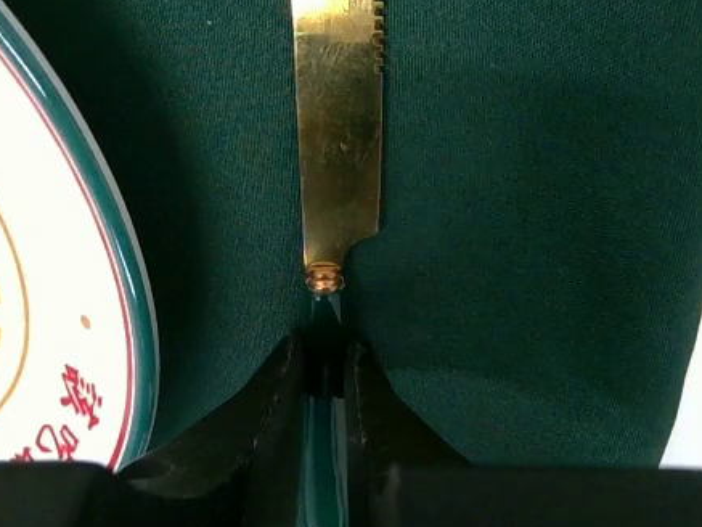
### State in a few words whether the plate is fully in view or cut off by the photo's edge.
Cut off by the edge

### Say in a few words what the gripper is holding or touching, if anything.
The handle of a knife

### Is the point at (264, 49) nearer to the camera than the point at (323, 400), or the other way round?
the point at (264, 49)

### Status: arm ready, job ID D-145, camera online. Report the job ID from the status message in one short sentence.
The job ID is D-145.

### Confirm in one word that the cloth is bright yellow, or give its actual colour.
Green

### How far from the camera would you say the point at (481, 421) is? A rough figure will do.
155 millimeters

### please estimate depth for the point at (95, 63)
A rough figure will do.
122 millimeters

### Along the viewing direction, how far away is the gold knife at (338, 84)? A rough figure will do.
118 millimeters

